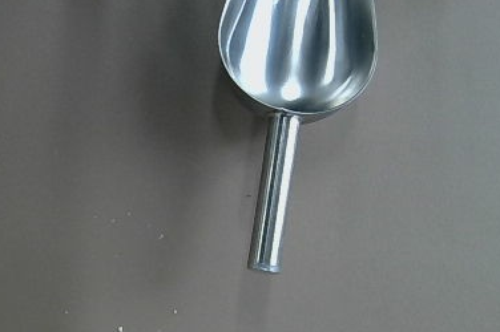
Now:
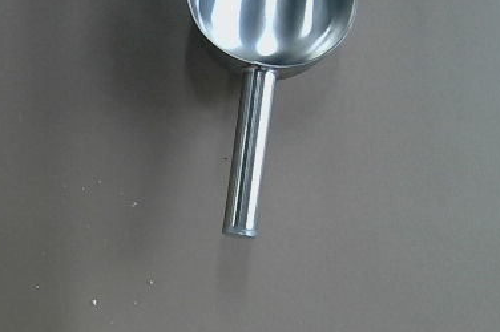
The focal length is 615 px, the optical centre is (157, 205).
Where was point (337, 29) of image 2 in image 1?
[357, 79]
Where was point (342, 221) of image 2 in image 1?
[358, 258]
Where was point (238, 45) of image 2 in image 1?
[264, 91]
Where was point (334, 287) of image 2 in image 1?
[349, 321]
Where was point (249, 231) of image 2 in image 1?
[272, 267]
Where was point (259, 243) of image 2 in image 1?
[280, 277]
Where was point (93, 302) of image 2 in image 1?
[119, 328]
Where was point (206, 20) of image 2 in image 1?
[235, 66]
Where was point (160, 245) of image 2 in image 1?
[184, 276]
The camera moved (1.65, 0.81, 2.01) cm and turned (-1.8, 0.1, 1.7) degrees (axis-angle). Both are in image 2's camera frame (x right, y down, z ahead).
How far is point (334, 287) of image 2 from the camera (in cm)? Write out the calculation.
In image 1: (349, 321)
Lens distortion: small
With the camera's turn undone = (349, 321) rotated by (1.8, -0.1, -1.7) degrees = (350, 295)
Parallax in x = 350 − 334 = 16 px
Pixels from centre = 350 − 157 = 193 px
Depth = (focal length × move right − pixels from centre × move ahead) / parallax = (615 × 1.65 − 193 × 2.01) / 16 = (1014.75 − 387.93) / 16 = 626.82 / 16 = 39.2 cm
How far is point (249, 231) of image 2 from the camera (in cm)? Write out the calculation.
In image 1: (272, 267)
Lens distortion: small
With the camera's turn undone = (272, 267) rotated by (1.8, -0.1, -1.7) degrees = (272, 244)
Parallax in x = 272 − 249 = 23 px
Pixels from centre = 272 − 157 = 115 px
Depth = (focal length × move right − pixels from centre × move ahead) / parallax = (615 × 1.65 − 115 × 2.01) / 23 = (1014.75 − 231.15) / 23 = 783.6 / 23 = 34.1 cm
